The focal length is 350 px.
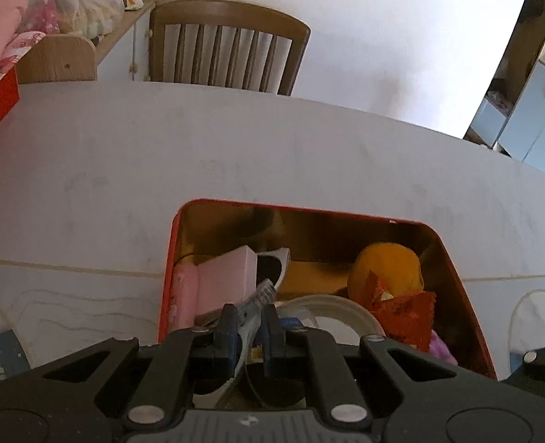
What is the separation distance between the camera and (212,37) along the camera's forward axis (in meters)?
0.913

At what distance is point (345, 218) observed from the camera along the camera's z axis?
0.741ft

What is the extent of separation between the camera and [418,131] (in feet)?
1.681

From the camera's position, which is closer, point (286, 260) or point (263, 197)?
point (286, 260)

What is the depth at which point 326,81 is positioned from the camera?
1.124 m

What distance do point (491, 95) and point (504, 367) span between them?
10.004 ft

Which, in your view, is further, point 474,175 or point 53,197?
point 474,175

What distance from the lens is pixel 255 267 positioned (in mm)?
210

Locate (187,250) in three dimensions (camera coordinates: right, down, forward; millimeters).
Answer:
(-56, 19, 223)

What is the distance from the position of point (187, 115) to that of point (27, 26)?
32.2 cm

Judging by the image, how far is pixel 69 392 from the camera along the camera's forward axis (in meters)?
0.058

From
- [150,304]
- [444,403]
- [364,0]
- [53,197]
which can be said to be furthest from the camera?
[364,0]

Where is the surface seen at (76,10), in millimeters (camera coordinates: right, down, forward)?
(-299, -336, 402)

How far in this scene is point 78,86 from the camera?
39.8 centimetres

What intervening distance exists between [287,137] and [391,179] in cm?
13.2

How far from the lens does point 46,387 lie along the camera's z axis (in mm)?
58

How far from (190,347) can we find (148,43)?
3.191 feet

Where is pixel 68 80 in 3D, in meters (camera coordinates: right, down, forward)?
(-0.293, -0.210, 0.410)

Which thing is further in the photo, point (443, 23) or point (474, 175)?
point (443, 23)

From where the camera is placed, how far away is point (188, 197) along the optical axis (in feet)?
0.967

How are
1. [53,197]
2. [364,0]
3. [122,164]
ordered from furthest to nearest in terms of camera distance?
[364,0]
[122,164]
[53,197]

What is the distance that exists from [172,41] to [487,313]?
0.990 meters

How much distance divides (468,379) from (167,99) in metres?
0.431
